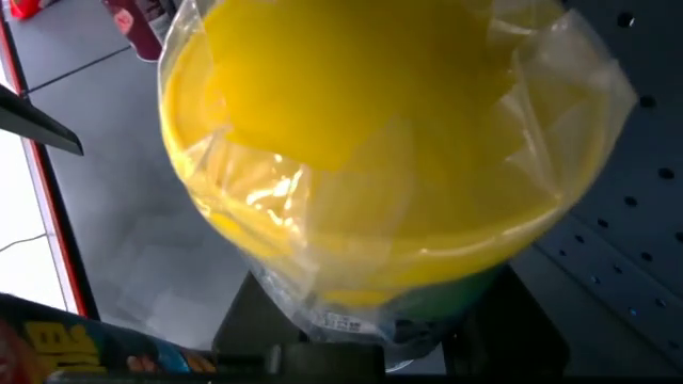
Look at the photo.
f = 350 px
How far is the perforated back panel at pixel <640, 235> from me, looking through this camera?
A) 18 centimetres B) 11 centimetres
A
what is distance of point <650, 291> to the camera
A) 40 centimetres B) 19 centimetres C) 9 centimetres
B
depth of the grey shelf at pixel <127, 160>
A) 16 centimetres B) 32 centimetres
B
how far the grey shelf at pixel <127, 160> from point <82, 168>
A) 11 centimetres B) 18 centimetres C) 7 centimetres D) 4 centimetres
D
